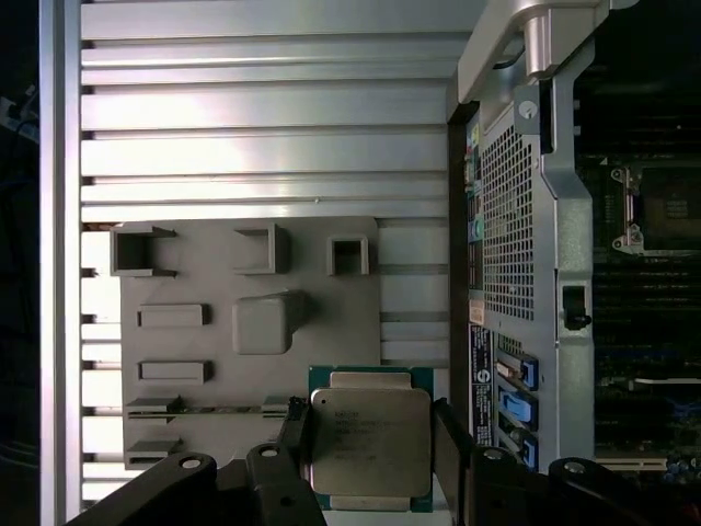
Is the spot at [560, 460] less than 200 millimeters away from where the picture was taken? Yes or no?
yes

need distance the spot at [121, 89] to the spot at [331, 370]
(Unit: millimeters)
349 millimeters

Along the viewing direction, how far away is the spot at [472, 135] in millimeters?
328 millimeters

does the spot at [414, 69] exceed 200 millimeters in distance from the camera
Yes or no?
yes

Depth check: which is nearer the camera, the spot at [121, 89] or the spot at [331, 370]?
the spot at [331, 370]

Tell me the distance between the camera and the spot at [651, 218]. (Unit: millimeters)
340 millimeters

